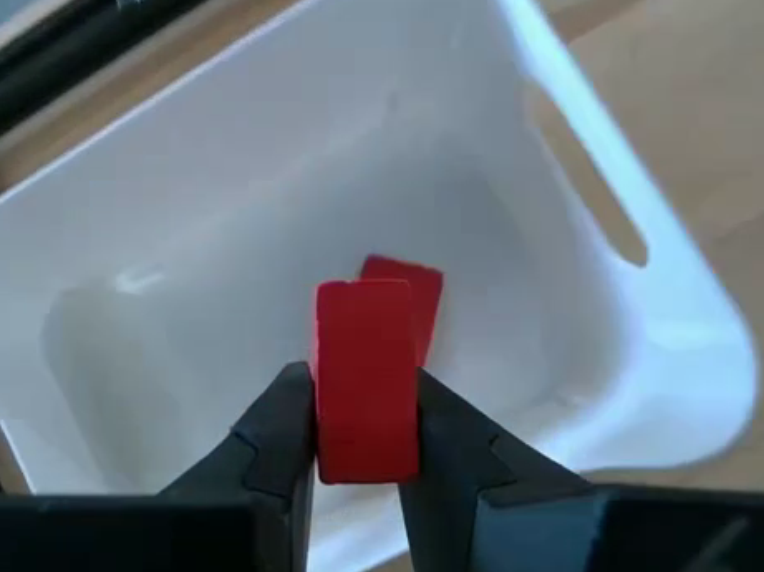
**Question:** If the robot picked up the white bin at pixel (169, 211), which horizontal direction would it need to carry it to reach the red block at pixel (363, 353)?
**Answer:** right

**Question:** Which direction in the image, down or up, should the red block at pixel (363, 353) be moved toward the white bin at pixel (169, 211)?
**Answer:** up

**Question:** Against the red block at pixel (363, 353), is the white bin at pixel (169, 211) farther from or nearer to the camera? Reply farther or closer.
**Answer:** farther

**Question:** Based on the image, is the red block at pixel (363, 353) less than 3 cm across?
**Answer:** yes

